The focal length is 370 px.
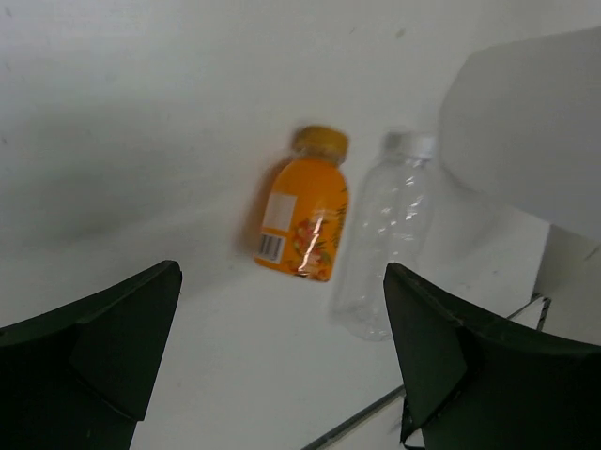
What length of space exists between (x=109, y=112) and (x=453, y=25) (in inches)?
13.29

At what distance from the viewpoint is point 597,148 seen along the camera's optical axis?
27.1cm

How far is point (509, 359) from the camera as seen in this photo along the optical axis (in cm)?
6.2

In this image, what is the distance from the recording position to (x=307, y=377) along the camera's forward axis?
43.8 centimetres

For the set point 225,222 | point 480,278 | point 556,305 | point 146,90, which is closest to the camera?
point 146,90

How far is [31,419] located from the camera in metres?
0.07

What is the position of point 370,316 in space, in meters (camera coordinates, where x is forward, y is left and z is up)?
(0.396, -0.083, -0.095)

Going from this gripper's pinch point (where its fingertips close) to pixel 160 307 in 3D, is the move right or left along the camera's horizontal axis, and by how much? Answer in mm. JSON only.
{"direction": "left", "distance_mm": 42}

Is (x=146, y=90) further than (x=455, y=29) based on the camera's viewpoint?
No

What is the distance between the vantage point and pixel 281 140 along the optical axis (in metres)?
0.31

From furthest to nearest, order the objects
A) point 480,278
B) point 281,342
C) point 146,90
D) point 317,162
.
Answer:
point 480,278 → point 281,342 → point 317,162 → point 146,90

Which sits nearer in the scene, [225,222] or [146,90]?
[146,90]

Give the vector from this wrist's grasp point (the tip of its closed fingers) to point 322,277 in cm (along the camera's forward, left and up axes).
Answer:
(13.7, -2.8, -2.1)

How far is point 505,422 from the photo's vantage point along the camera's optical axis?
6.6 cm

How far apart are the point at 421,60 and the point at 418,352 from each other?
34.0 cm

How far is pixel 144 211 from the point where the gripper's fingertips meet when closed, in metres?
0.17

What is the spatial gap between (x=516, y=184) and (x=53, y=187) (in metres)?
0.37

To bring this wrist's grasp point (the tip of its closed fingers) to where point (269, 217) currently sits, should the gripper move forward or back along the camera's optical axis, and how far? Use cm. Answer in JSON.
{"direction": "forward", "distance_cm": 13.9}

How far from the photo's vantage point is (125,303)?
10.4 centimetres

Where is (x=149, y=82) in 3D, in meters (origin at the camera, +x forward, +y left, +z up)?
(0.246, 0.097, 0.098)

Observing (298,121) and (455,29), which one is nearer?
(298,121)

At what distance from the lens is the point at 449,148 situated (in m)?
0.39

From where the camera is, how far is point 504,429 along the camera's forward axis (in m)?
0.07

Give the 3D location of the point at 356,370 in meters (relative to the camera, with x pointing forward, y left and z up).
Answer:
(0.488, -0.084, -0.189)

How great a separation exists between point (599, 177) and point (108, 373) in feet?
1.10

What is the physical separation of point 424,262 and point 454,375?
1.393 feet

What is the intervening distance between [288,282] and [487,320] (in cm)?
29.0
